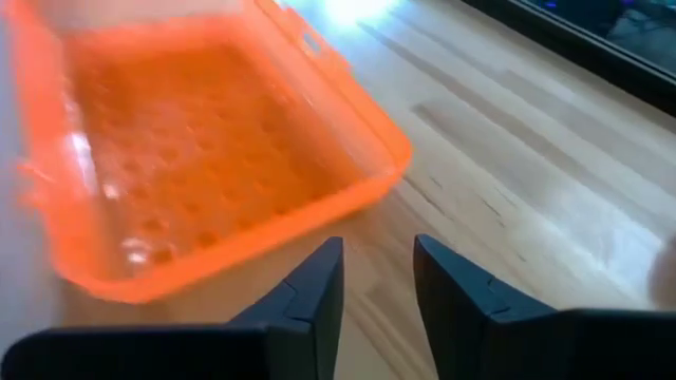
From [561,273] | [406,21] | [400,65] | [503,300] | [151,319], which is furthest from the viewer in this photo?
[406,21]

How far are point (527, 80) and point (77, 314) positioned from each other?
0.308m

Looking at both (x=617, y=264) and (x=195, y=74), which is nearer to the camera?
(x=617, y=264)

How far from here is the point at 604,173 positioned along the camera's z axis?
0.674 ft

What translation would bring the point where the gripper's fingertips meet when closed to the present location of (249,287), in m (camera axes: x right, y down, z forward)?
(-0.047, 0.019, 0.024)

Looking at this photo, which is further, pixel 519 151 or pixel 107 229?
pixel 519 151

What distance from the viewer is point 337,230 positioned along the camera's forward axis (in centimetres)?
15.5

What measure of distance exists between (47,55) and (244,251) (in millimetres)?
181

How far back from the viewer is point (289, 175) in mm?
167

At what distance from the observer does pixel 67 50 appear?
201 mm

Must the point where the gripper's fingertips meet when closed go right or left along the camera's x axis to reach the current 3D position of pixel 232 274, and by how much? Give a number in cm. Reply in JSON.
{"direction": "left", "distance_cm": 5.5}

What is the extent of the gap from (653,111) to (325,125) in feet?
0.847

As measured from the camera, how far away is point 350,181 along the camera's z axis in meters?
0.171

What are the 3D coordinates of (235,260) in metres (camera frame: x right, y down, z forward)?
(-0.035, 0.022, 0.110)

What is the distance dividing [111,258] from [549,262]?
18.7 centimetres

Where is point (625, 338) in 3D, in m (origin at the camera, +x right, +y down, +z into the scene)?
(0.028, 0.015, 0.034)

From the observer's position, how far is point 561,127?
231 mm

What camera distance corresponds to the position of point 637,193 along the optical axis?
0.647 ft

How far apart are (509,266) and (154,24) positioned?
25.6cm

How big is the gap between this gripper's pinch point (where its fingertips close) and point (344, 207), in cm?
2.4

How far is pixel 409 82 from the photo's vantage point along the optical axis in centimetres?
24.2

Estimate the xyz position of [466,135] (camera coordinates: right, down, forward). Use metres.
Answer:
(0.076, -0.034, 0.212)

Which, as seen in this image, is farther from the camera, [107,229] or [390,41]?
[390,41]

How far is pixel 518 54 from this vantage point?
293 millimetres

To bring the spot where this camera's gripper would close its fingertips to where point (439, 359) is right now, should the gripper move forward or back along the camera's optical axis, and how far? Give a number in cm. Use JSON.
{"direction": "back", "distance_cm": 2.8}

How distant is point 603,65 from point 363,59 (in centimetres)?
20.6

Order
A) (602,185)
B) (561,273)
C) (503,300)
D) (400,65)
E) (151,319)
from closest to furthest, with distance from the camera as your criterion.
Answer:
(503,300), (151,319), (561,273), (602,185), (400,65)
